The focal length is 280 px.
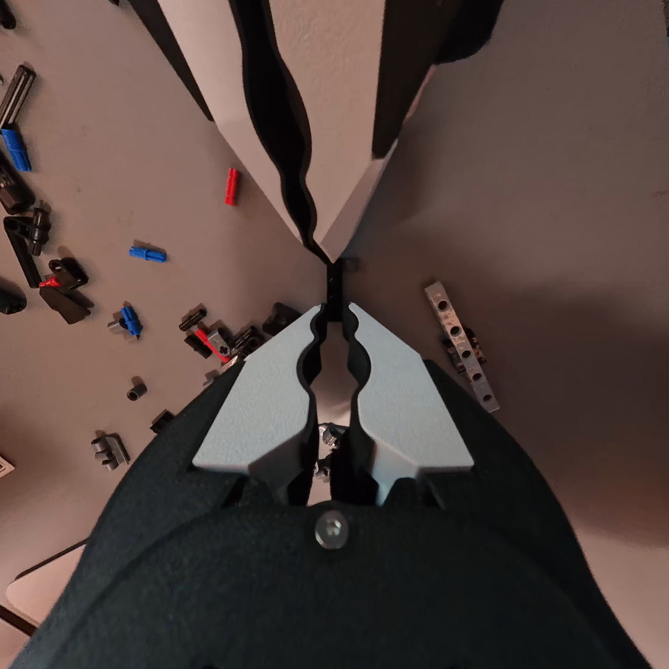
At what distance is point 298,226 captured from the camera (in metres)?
0.111

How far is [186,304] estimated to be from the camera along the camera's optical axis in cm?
15.5

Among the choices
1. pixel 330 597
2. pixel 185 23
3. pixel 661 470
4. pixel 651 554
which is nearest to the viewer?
pixel 330 597

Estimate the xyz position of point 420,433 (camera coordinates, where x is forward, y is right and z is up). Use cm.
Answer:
(7.0, 2.2, -2.5)

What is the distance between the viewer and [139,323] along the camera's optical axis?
0.522ft

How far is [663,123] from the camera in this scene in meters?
0.121

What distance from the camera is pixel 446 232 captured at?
139 millimetres

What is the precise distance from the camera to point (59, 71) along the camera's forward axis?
4.70 inches

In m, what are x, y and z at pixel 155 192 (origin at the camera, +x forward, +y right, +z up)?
(0.135, -0.086, 0.069)

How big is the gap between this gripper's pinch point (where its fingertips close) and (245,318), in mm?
51

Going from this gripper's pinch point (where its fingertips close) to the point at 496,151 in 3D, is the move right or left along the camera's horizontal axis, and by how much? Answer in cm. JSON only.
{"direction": "right", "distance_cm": 7.3}

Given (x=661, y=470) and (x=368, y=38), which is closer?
(x=368, y=38)

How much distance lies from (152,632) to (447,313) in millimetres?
146

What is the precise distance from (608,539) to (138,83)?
401 mm

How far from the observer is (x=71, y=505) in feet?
0.691

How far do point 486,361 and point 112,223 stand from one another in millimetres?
213

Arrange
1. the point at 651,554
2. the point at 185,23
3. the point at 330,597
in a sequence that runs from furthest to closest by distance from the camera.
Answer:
1. the point at 651,554
2. the point at 185,23
3. the point at 330,597

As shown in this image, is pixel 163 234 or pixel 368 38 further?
pixel 163 234

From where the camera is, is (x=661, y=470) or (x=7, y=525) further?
(x=7, y=525)

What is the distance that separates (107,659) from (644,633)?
0.437 m

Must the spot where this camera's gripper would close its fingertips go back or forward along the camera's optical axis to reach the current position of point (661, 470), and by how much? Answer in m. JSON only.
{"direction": "forward", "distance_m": 0.035}

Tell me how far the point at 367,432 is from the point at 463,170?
5.01 inches

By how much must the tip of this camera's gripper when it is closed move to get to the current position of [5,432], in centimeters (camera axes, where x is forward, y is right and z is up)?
(3.6, -22.1, -8.1)

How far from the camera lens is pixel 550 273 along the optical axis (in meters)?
0.145

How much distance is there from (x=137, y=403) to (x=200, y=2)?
7.49 inches

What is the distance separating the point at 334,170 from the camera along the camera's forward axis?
8.2 cm

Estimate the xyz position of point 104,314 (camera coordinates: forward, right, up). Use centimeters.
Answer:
(15.7, -12.9, 1.1)
